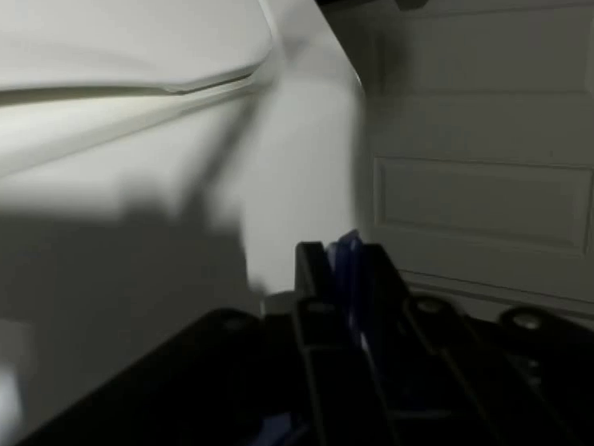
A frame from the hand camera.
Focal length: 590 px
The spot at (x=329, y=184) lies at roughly 381mm from the camera.
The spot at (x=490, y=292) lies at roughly 1664mm from the camera.
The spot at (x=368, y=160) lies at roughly 423mm from the camera.
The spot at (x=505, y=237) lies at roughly 1595mm from the camera.
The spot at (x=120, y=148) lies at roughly 237mm from the camera.
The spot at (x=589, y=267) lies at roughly 1513mm from the camera.
